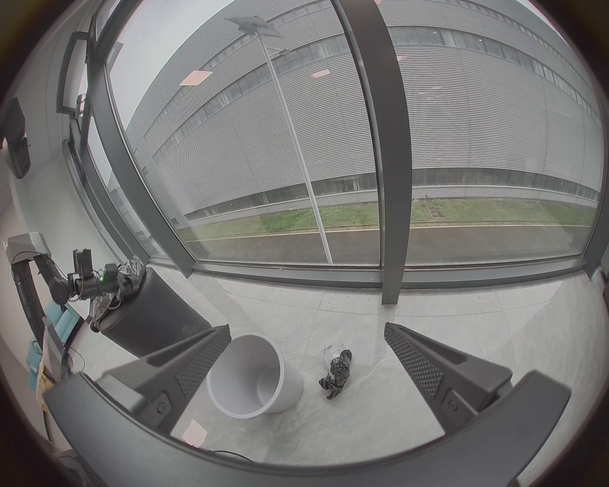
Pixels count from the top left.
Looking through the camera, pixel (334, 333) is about 0.581 meters away.
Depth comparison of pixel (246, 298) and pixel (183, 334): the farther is pixel (246, 298).
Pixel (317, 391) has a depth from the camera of 0.430 meters.
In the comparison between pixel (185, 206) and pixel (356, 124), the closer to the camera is pixel (356, 124).
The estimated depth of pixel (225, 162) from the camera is 0.610 meters.
